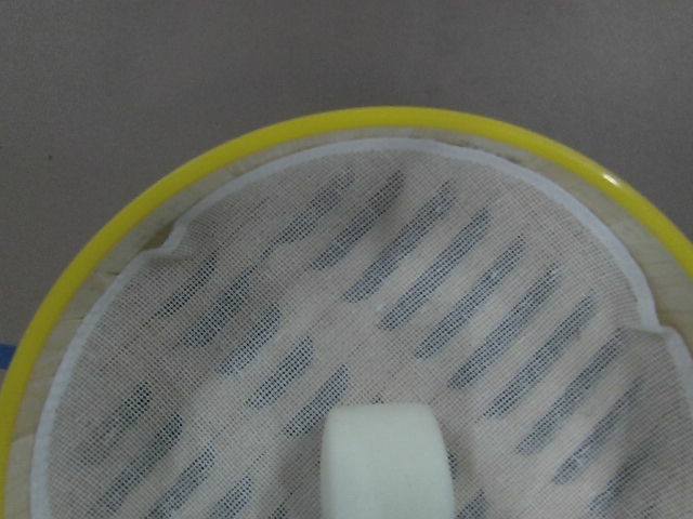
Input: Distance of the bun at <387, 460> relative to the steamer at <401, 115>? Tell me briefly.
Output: That's roughly 9.0 centimetres.
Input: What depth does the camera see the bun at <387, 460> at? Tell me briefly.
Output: It's roughly 11.6 centimetres from the lens.
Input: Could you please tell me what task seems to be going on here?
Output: A smooth white block-like item seems to be being placed into or taken out of a round, cloth-lined basket.
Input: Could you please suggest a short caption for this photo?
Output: Cloth-lined round basket with yellow rim
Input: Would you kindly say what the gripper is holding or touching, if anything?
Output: No gripper fingers are clearly visible, so it isn't certain whether the white rounded item at the bottom edge is being held.
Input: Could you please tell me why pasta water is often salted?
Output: Salting the water seasons the pasta as it cooks.
